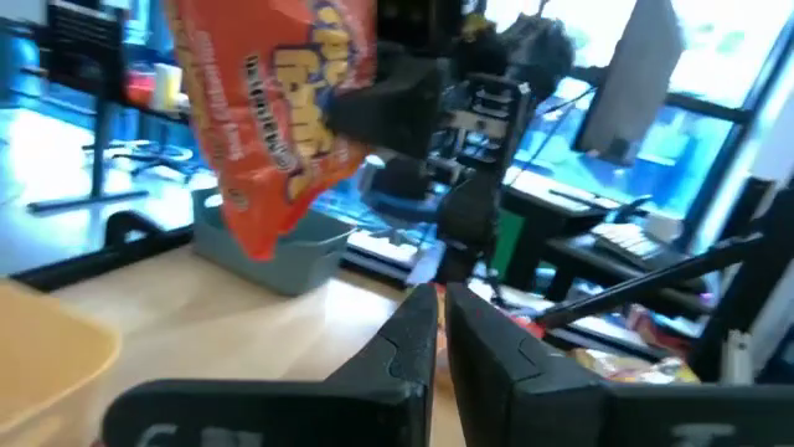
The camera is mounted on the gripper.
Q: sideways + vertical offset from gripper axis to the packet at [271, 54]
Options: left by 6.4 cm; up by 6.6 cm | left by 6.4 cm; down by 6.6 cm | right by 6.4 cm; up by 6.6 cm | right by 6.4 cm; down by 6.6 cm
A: left by 6.4 cm; up by 6.6 cm
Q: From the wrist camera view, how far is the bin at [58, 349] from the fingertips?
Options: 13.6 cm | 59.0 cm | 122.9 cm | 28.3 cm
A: 28.3 cm
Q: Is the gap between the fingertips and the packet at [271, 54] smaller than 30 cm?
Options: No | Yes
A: Yes
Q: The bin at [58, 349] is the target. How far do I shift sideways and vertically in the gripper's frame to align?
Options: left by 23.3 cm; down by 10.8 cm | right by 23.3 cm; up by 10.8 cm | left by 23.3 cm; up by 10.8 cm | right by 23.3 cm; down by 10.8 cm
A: left by 23.3 cm; down by 10.8 cm
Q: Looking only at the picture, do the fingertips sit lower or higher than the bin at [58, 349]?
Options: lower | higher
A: higher
